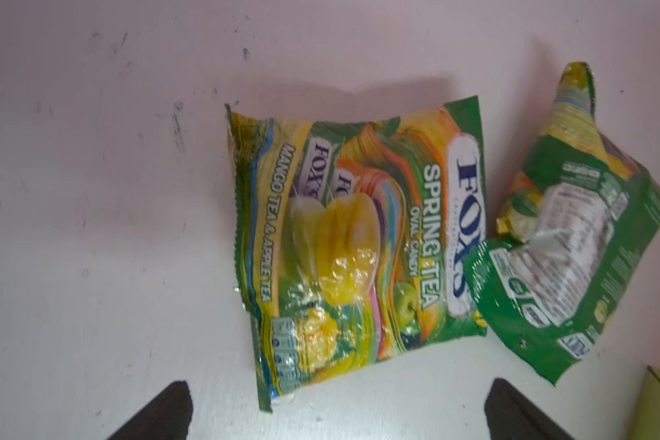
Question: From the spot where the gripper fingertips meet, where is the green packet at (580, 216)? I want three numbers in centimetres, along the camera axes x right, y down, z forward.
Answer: 13.2, -5.8, 6.5

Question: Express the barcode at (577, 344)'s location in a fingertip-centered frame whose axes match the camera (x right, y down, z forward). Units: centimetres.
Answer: 15.3, 1.5, 9.2

